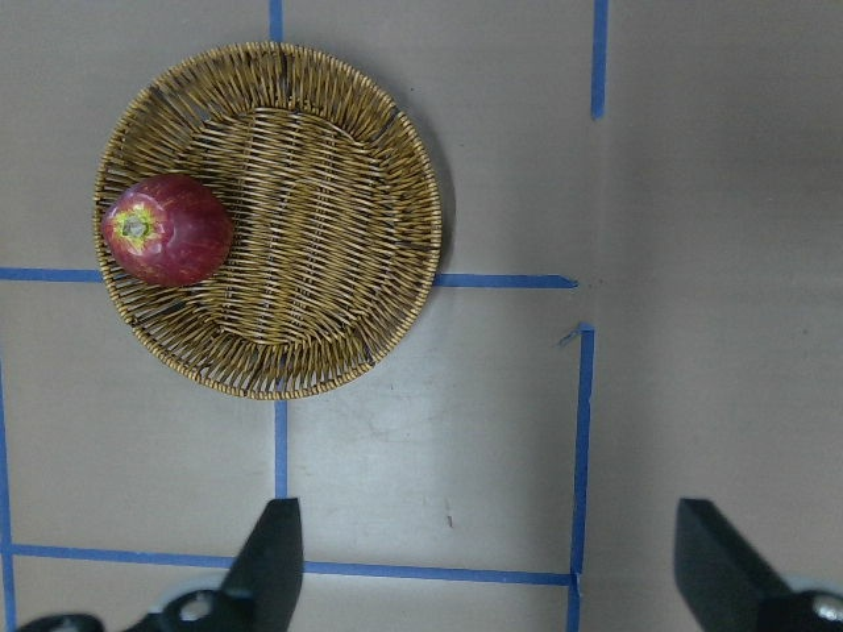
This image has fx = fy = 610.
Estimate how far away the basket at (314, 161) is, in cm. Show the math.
Physical size ≈ 25.3 cm
Edge pixels: (267, 42), (267, 399)
Size in pixels = 399 - 42 = 357 px
Depth = focal length · physical size / size in pixels = 610 · 25.3 / 357 = 43.2 cm
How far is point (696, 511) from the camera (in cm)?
13.8
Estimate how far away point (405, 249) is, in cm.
45.9
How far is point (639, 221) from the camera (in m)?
0.458
